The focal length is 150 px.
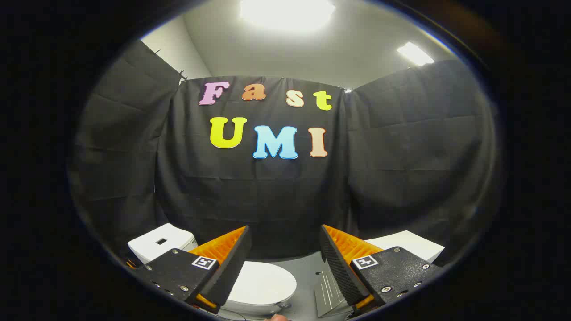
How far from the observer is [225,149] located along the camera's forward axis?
1.11m

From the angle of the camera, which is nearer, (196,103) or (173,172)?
(173,172)

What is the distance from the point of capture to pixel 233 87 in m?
1.25

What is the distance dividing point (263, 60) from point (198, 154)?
2.47 metres

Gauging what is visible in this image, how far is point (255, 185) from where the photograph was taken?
1109mm

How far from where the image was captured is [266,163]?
1.16 meters

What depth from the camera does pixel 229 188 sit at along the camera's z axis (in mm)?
1063

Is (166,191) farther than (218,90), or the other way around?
(218,90)

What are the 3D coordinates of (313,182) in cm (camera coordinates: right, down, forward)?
(20.2, 15.7, 122.2)

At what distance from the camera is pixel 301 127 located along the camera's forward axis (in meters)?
1.28

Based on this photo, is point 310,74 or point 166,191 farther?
point 310,74

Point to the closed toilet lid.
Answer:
[263, 283]

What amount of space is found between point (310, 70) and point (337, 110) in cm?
168.0

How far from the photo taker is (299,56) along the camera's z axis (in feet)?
6.29

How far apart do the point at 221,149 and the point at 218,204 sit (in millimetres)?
510

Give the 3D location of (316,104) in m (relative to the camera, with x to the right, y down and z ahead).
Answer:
(0.278, -0.739, 1.369)

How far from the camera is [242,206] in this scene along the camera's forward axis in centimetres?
106.4

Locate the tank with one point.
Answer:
(160, 243)

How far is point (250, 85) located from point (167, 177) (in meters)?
1.33
